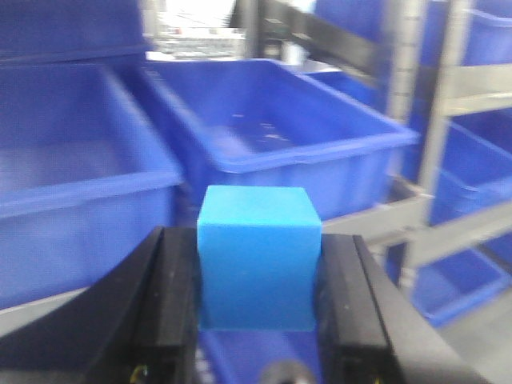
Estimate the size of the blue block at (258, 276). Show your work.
Physical size ≈ 4.3 cm
Edge pixels: (258, 328), (260, 187)
Size in pixels = √((260 - 258)² + (328 - 187)²) = 141 px
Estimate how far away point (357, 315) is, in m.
0.083
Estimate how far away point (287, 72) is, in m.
0.923
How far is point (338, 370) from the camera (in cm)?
7.9
